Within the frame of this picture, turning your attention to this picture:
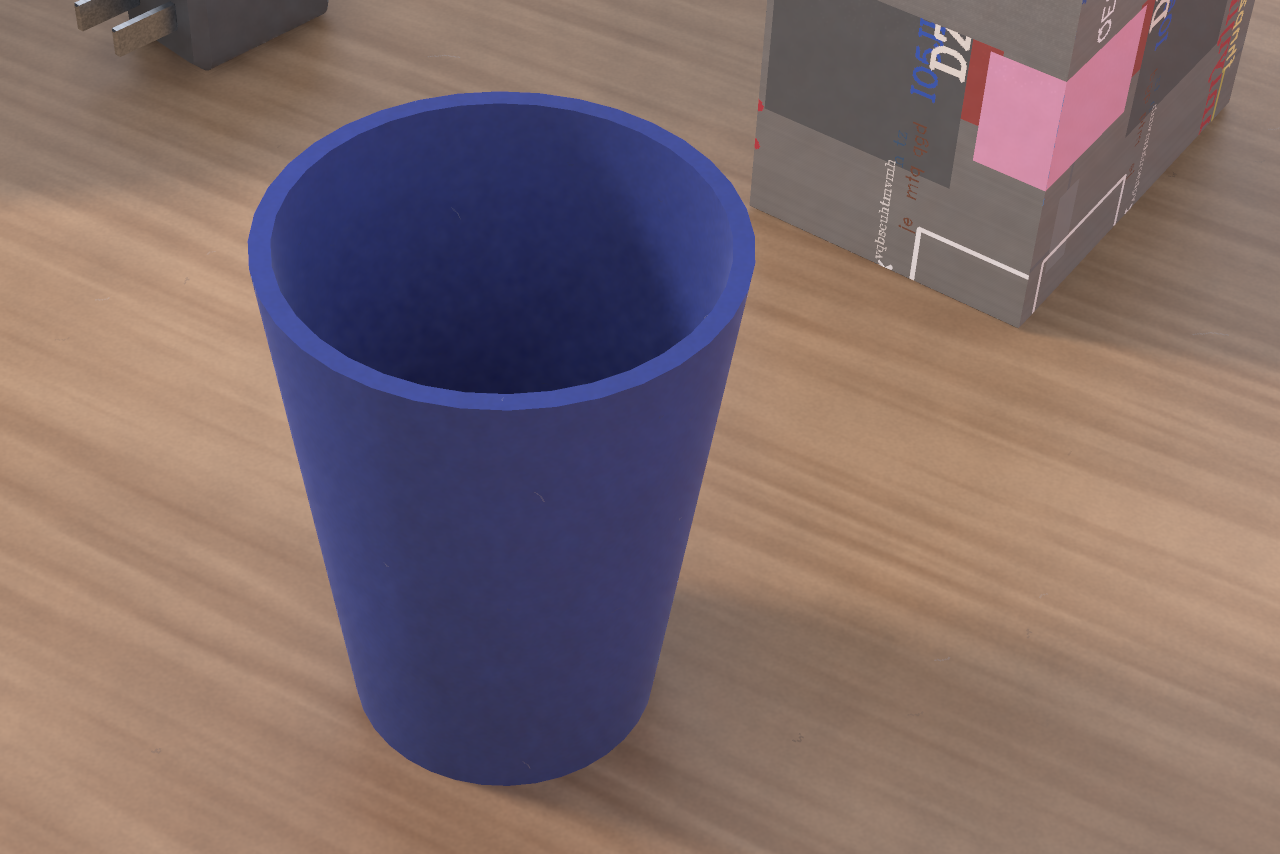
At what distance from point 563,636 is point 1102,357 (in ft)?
0.49

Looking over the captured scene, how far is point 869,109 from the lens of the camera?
430 millimetres

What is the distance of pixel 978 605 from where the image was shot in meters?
0.39

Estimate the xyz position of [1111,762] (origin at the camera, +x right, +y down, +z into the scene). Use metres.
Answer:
(0.074, 0.052, 0.364)

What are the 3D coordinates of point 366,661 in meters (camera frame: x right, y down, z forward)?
(-0.041, 0.035, 0.347)

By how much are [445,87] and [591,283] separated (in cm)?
15.1

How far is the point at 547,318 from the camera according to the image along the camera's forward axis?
0.36m

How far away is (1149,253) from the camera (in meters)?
0.46

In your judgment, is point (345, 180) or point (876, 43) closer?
point (345, 180)

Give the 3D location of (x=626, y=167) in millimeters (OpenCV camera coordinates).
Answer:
(-2, -37, 336)

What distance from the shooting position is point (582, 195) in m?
0.34

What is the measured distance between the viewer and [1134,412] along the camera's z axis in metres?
0.42

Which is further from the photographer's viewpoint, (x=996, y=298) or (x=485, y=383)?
(x=996, y=298)

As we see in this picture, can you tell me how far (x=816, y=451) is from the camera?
1.353 feet

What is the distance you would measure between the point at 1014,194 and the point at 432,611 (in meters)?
0.15

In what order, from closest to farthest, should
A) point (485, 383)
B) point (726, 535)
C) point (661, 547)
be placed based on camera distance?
point (661, 547)
point (485, 383)
point (726, 535)

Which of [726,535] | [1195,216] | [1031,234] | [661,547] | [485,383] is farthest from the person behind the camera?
[1195,216]

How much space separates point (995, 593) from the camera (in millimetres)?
389

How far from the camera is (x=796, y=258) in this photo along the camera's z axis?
0.45 metres

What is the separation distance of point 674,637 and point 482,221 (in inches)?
3.08

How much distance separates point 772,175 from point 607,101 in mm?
51

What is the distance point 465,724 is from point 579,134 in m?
0.09

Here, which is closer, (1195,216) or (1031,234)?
(1031,234)
